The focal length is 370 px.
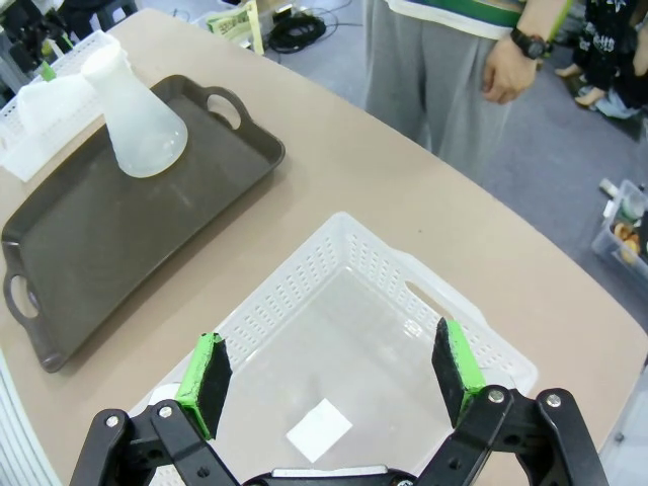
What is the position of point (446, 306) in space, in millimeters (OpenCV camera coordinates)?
(93, 43, 275)

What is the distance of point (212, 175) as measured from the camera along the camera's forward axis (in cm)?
43.2

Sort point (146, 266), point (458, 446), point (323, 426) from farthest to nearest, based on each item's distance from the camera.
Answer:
point (146, 266) → point (323, 426) → point (458, 446)

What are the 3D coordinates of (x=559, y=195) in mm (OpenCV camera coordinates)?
(992, -236, 1336)

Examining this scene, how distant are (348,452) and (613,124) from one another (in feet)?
7.01

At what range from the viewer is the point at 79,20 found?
1802 mm

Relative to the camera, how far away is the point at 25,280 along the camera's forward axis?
1.284 feet

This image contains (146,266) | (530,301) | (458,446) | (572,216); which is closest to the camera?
(458,446)

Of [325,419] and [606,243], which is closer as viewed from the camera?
[325,419]

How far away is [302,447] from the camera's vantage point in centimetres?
29.9

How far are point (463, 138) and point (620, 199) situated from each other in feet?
3.44

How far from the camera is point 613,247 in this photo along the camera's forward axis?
1.13 m

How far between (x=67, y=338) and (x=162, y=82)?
1.290ft

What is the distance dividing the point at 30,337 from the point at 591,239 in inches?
67.83

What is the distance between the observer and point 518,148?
56.99 inches

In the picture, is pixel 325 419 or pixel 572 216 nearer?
pixel 325 419

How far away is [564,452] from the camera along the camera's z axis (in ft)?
0.21

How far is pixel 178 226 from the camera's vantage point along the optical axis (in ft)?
1.33

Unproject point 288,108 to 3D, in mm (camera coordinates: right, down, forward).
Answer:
(-52, -195, 477)

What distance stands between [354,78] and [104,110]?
1.61 m

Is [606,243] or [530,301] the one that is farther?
[606,243]

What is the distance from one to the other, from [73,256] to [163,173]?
16.4 cm

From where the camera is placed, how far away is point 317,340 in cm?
34.0
